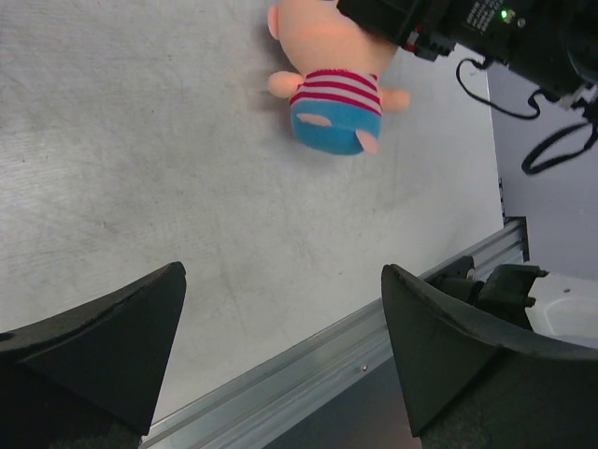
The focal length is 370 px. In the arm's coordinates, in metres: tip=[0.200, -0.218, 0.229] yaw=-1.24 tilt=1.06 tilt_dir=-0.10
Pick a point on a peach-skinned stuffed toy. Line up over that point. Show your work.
Peach-skinned stuffed toy: pixel (334, 95)
Spot straight below the gripper: (148, 252)
Error right in the picture ≈ 0.124 m
Error up in the picture ≈ 0.137 m
Picture right, in the arm's axes = (cos(yaw), sin(yaw)) = (cos(-1.24), sin(-1.24)) = (0.325, -0.946)
Picture up, in the arm's axes = (-sin(yaw), cos(yaw)) = (0.946, 0.325)
Move = error right * picture right + error up * picture up = 0.124 * (0.325, -0.946) + 0.137 * (0.946, 0.325) = (0.170, -0.073) m
New position = tip + move = (0.200, -0.218) + (0.170, -0.073) = (0.370, -0.291) m
Distance to move = sqrt(0.170^2 + (-0.073)^2) = 0.185 m
Lined up before the move (within 0.02 m)? 0.185 >= 0.02, so no
